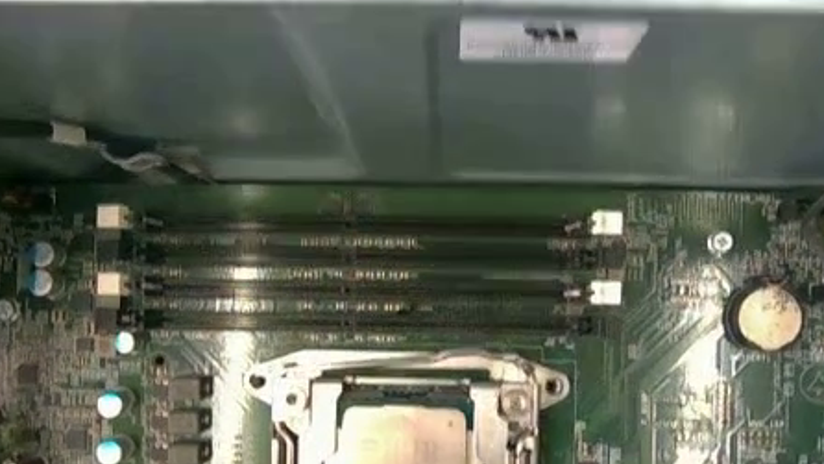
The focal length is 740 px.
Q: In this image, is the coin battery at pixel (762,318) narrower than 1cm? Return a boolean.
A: False
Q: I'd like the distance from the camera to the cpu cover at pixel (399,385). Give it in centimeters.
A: 23.2cm
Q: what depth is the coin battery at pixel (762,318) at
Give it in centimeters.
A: 22.7cm
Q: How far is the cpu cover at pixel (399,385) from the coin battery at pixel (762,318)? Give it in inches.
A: 4.5in
